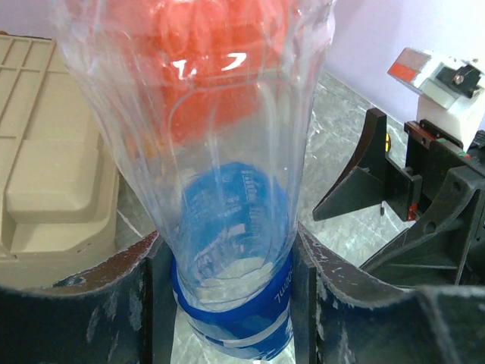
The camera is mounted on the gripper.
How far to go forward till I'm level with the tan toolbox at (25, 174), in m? The tan toolbox at (25, 174): 0.073 metres.
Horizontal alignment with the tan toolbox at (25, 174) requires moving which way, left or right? It's left for the tan toolbox at (25, 174).
